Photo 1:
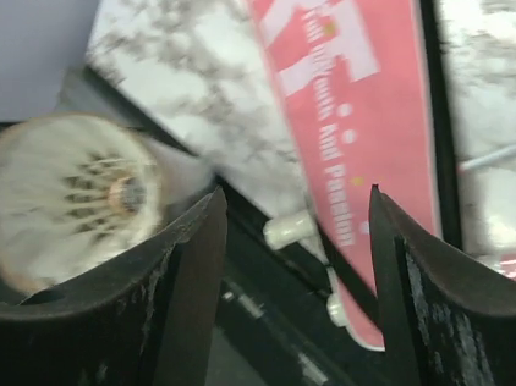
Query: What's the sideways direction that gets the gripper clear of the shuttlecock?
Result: Right
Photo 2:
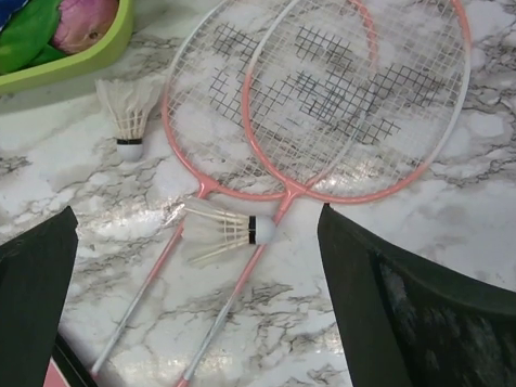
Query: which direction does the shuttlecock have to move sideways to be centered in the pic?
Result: Right
